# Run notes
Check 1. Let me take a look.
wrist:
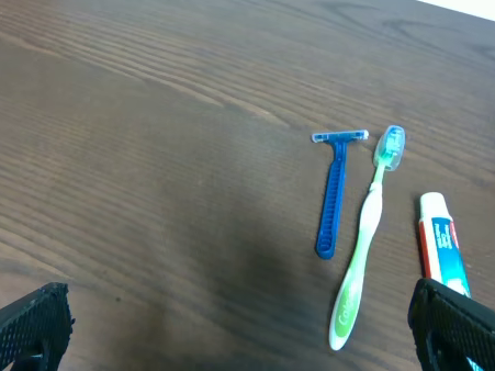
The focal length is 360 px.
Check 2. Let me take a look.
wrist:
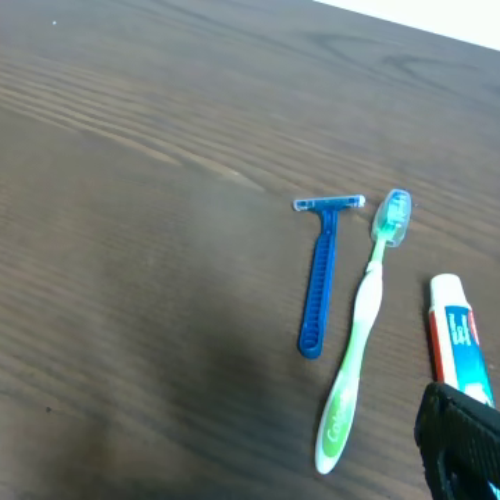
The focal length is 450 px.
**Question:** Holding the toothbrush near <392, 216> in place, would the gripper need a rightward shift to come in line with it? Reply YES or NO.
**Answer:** YES

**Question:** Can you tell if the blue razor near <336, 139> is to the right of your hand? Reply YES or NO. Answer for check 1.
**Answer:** YES

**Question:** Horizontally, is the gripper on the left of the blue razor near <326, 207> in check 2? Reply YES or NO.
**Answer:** YES

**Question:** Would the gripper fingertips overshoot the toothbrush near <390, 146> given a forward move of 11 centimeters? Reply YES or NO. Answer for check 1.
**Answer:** NO

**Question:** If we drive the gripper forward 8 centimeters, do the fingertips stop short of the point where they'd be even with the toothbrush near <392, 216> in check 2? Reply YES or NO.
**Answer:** YES

